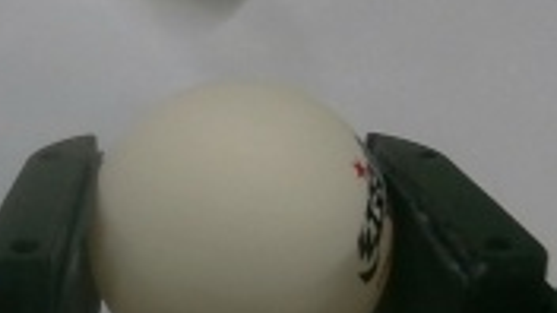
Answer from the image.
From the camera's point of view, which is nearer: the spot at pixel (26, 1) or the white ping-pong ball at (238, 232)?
The white ping-pong ball at (238, 232)

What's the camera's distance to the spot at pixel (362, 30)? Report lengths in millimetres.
218 millimetres

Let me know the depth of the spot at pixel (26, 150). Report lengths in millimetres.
159 millimetres

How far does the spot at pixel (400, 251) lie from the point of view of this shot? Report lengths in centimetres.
8.0 centimetres

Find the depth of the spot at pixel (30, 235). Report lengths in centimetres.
6.6 centimetres

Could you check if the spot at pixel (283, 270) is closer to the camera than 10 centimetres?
Yes

